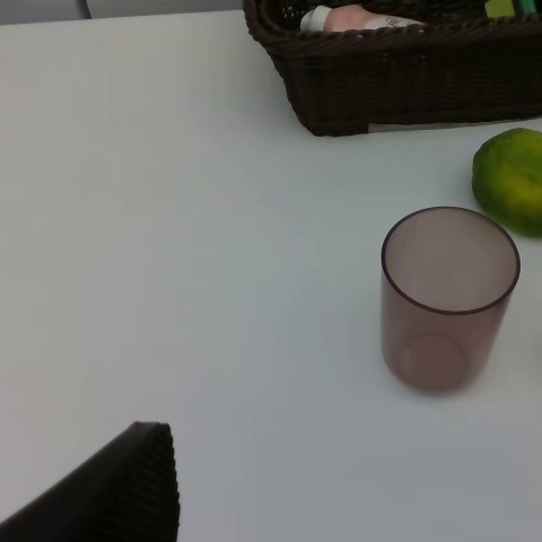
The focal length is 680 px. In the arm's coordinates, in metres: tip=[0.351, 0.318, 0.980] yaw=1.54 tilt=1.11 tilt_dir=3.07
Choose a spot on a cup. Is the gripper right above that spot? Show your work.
Cup: pixel (451, 260)
Going straight down, the gripper lands: below the picture
Offset right in the picture ≈ 0.056 m
Offset up in the picture ≈ 0.182 m
Picture right, in the arm's axes = (cos(yaw), sin(yaw)) = (cos(1.54), sin(1.54)) = (0.031, 1.000)
Picture up, in the arm's axes = (-sin(yaw), cos(yaw)) = (-1.000, 0.031)
Move = offset right * picture right + offset up * picture up = 0.056 * (0.031, 1.000) + 0.182 * (-1.000, 0.031) = (-0.180, 0.062) m
Goal = tip + move = (0.351, 0.318) + (-0.180, 0.062) = (0.171, 0.380) m
Length of the move = sqrt((-0.180)^2 + 0.062^2) = 0.190 m
Lined up (within 0.02 m)? 0.190 >= 0.02, so no
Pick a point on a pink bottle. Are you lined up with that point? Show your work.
Pink bottle: pixel (348, 17)
Going straight down, the gripper lands: below the picture
Offset right in the picture ≈ -0.001 m
Offset up in the picture ≈ 0.421 m
Picture right, in the arm's axes = (cos(yaw), sin(yaw)) = (cos(1.54), sin(1.54)) = (0.031, 1.000)
Picture up, in the arm's axes = (-sin(yaw), cos(yaw)) = (-1.000, 0.031)
Move = offset right * picture right + offset up * picture up = -0.001 * (0.031, 1.000) + 0.421 * (-1.000, 0.031) = (-0.421, 0.012) m
Goal = tip + move = (0.351, 0.318) + (-0.421, 0.012) = (-0.070, 0.330) m
Length of the move = sqrt((-0.421)^2 + 0.012^2) = 0.421 m
Lined up (within 0.02 m)? 0.421 >= 0.02, so no
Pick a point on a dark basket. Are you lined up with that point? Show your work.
Dark basket: pixel (468, 67)
Going straight down, the gripper lands: below the picture
Offset right in the picture ≈ 0.082 m
Offset up in the picture ≈ 0.357 m
Picture right, in the arm's axes = (cos(yaw), sin(yaw)) = (cos(1.54), sin(1.54)) = (0.031, 1.000)
Picture up, in the arm's axes = (-sin(yaw), cos(yaw)) = (-1.000, 0.031)
Move = offset right * picture right + offset up * picture up = 0.082 * (0.031, 1.000) + 0.357 * (-1.000, 0.031) = (-0.354, 0.093) m
Goal = tip + move = (0.351, 0.318) + (-0.354, 0.093) = (-0.003, 0.411) m
Length of the move = sqrt((-0.354)^2 + 0.093^2) = 0.366 m
Lined up (within 0.02 m)? 0.366 >= 0.02, so no
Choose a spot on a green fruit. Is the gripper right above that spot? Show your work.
Green fruit: pixel (531, 183)
Going straight down, the gripper lands: below the picture
Offset right in the picture ≈ 0.118 m
Offset up in the picture ≈ 0.267 m
Picture right, in the arm's axes = (cos(yaw), sin(yaw)) = (cos(1.54), sin(1.54)) = (0.031, 1.000)
Picture up, in the arm's axes = (-sin(yaw), cos(yaw)) = (-1.000, 0.031)
Move = offset right * picture right + offset up * picture up = 0.118 * (0.031, 1.000) + 0.267 * (-1.000, 0.031) = (-0.263, 0.126) m
Goal = tip + move = (0.351, 0.318) + (-0.263, 0.126) = (0.088, 0.444) m
Length of the move = sqrt((-0.263)^2 + 0.126^2) = 0.292 m
Lined up (within 0.02 m)? 0.292 >= 0.02, so no
